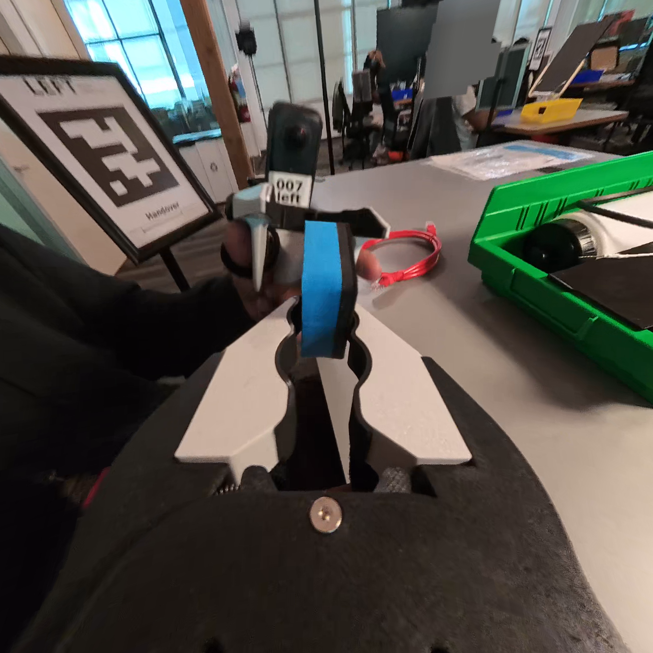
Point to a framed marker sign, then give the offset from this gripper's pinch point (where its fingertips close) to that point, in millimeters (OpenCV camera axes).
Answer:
[106,159], offset (-376, -272, 317)

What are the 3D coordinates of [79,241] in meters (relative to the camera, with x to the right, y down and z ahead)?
(-1.911, -0.655, 2.122)

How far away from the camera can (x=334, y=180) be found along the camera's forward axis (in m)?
0.731

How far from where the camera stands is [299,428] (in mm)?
216

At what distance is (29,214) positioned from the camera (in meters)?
1.782

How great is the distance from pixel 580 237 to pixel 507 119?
9.157 feet

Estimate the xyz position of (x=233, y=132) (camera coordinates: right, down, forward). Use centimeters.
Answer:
(-84.9, -176.8, 250.0)

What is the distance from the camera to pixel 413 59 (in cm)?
436.6

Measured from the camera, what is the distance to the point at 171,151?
57.3 centimetres

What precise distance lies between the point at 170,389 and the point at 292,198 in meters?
0.235

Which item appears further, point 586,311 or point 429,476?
point 586,311

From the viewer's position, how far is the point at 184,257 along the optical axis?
101.58 inches

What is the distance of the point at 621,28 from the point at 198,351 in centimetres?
696.5

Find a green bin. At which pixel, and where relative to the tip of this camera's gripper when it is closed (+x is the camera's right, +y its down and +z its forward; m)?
(530, 268), offset (0.187, -0.038, 0.095)

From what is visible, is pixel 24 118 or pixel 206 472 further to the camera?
pixel 24 118

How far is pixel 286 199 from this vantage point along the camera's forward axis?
25.7 cm

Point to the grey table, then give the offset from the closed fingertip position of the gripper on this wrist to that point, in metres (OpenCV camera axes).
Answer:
[477,353], offset (0.139, 0.039, 0.095)

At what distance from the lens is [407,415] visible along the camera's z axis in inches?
2.95

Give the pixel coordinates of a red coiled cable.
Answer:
(409, 254)

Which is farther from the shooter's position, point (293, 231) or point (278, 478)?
point (293, 231)

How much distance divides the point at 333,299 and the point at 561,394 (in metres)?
0.214
